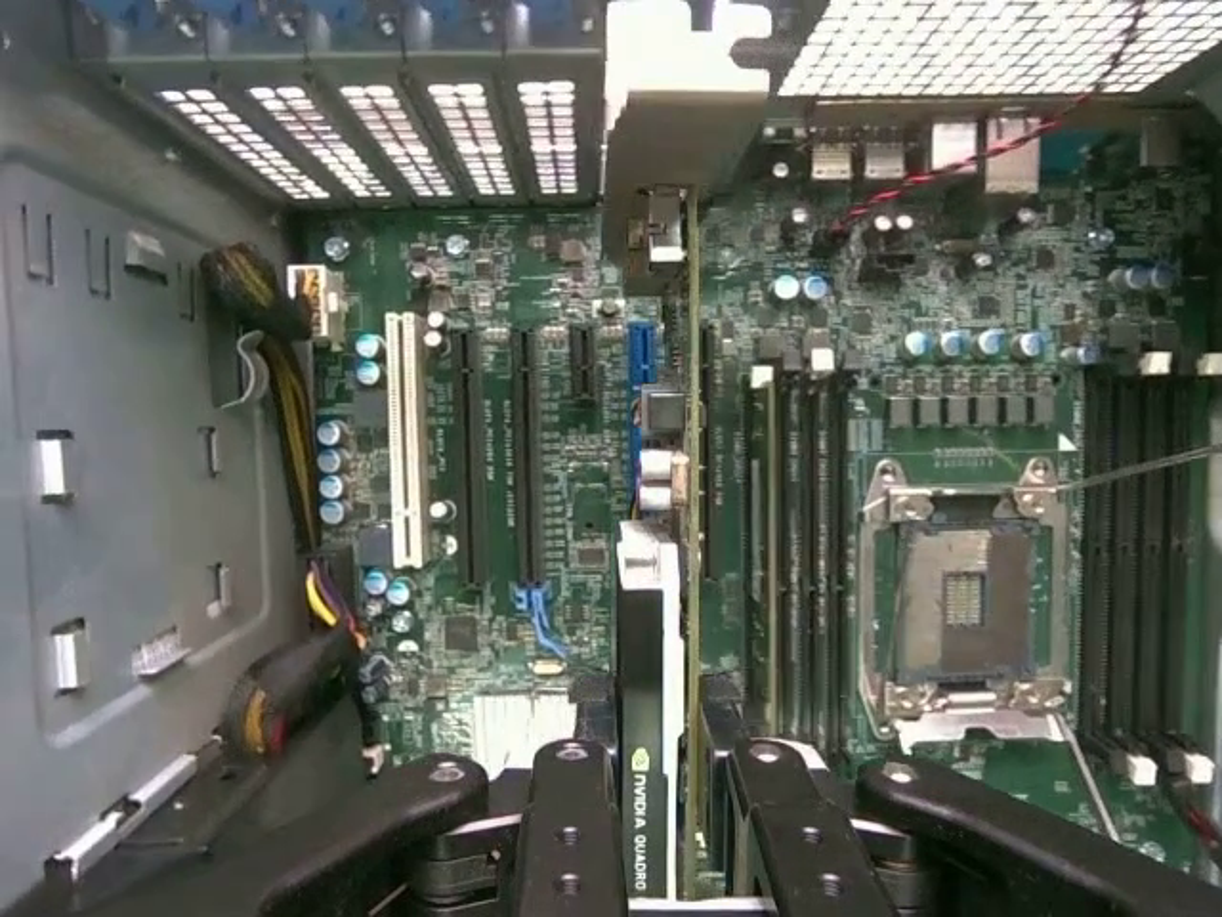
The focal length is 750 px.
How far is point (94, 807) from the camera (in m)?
0.155
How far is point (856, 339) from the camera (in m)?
0.268
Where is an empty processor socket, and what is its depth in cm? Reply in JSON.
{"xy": [965, 602], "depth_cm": 27.3}
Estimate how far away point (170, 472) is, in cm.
18.9
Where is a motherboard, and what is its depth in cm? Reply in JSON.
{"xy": [497, 249], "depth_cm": 26.4}
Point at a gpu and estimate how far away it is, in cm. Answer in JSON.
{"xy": [650, 631], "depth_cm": 13.2}
